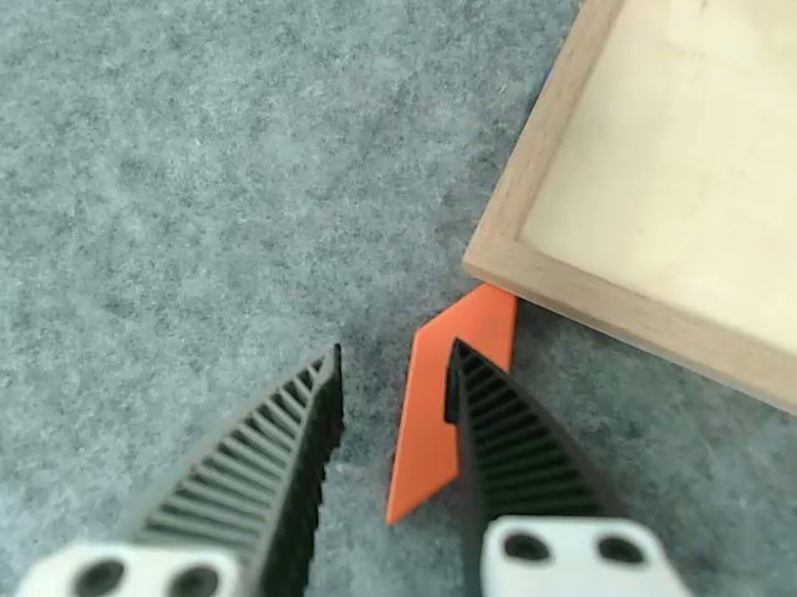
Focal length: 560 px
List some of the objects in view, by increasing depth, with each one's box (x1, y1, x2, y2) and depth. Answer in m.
orange parallelogram piece: [386, 285, 517, 524]; 0.137 m
wooden tray: [463, 0, 797, 413]; 0.155 m

